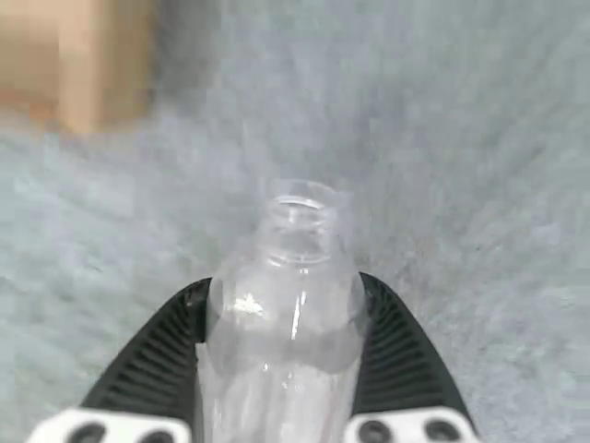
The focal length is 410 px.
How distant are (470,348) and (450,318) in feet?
0.07

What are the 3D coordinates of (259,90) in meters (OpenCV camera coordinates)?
(-0.017, -0.052, 0.165)

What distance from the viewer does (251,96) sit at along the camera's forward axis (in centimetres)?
16.5

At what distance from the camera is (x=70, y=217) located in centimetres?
17.8

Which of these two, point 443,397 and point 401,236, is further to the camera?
point 401,236

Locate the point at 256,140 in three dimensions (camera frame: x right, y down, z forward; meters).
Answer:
(-0.019, -0.034, 0.171)

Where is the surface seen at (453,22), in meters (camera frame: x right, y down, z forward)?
(0.058, -0.077, 0.161)

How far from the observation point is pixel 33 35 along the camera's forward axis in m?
0.16

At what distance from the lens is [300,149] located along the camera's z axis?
17.3 cm

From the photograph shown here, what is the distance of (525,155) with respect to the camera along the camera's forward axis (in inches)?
7.11

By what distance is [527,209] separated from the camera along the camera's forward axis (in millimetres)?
190

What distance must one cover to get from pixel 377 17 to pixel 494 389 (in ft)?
0.64

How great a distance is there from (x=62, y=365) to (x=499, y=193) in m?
0.22

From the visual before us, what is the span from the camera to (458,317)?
208 millimetres

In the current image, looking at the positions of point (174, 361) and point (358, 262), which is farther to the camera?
point (358, 262)

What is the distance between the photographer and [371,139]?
174mm

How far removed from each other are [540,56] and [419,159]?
0.200ft

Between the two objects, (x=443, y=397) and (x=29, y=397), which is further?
(x=29, y=397)

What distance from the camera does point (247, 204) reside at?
0.589 feet

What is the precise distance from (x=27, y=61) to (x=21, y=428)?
17.8 centimetres

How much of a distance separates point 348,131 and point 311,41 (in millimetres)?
37
